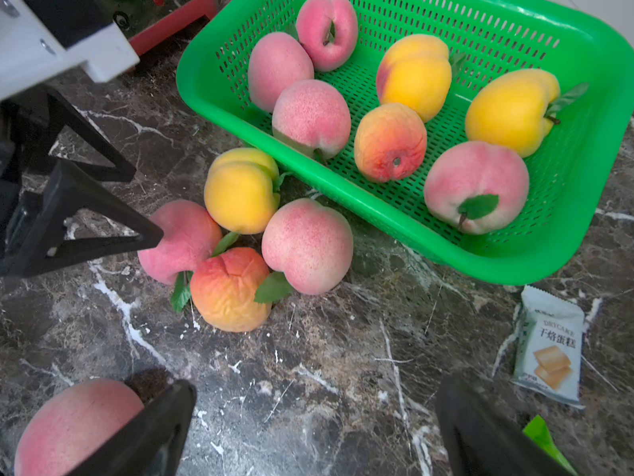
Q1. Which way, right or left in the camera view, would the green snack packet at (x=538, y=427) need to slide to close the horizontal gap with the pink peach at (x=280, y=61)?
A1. Left

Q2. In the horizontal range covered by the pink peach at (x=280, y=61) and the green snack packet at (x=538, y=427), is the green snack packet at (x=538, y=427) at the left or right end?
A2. Right

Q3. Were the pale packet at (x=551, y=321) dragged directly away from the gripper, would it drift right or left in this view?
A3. Right

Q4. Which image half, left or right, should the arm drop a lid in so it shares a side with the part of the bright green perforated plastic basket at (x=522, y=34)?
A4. Right

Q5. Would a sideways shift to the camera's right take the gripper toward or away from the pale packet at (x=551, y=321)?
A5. Toward

